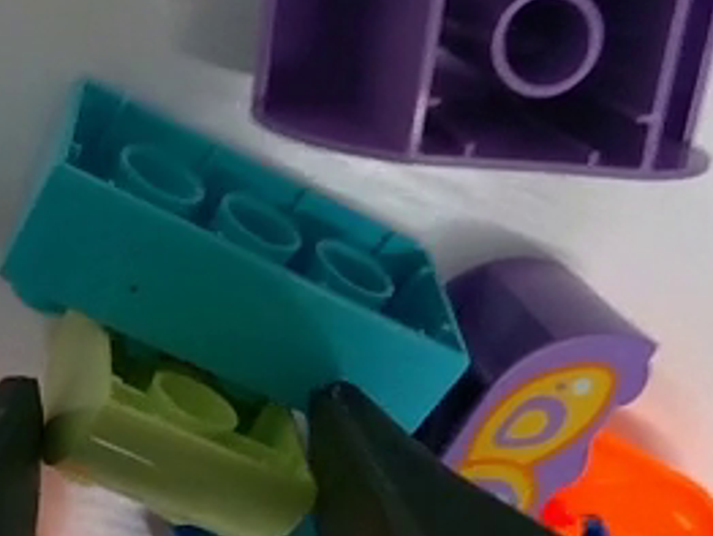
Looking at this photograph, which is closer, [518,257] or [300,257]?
[300,257]

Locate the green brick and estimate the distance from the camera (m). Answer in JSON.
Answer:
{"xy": [175, 431], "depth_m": 0.132}

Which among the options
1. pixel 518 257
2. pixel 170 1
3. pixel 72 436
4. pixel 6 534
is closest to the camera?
pixel 6 534

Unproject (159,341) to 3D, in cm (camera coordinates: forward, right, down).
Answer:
(14.2, -2.7, 1.0)

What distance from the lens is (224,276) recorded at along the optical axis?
140mm

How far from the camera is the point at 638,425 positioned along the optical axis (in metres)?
0.203

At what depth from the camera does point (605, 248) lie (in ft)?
0.621

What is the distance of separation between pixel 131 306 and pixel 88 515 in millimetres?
62

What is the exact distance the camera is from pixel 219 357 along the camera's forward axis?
145 millimetres

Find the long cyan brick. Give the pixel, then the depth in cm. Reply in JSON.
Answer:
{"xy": [229, 254], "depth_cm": 13.9}

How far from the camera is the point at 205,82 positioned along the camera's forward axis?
163 millimetres

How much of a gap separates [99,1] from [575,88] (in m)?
0.069

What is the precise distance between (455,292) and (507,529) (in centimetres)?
9.0

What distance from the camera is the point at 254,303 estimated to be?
0.143m

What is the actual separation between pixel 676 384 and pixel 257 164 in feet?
0.290

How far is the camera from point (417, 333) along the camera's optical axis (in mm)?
150

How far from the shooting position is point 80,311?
139 mm

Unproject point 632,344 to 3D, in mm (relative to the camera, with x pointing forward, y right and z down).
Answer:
(161, 39, 11)

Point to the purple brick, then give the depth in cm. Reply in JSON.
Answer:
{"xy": [493, 28], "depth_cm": 13.3}

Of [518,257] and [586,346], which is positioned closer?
[586,346]
